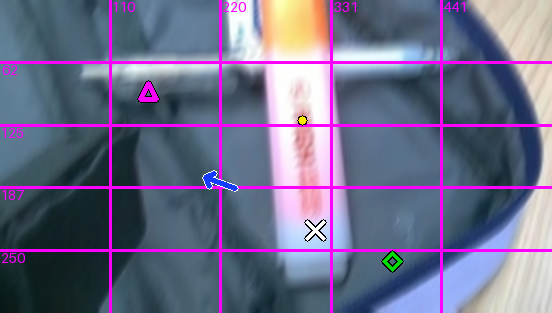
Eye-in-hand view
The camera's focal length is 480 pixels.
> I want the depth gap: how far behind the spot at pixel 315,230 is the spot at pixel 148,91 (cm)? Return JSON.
{"result_cm": 3}
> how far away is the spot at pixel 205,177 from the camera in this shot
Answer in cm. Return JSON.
{"result_cm": 19}
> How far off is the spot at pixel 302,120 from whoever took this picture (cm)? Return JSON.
{"result_cm": 17}
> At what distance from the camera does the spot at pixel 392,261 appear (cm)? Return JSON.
{"result_cm": 16}
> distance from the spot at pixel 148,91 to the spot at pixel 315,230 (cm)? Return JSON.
{"result_cm": 9}
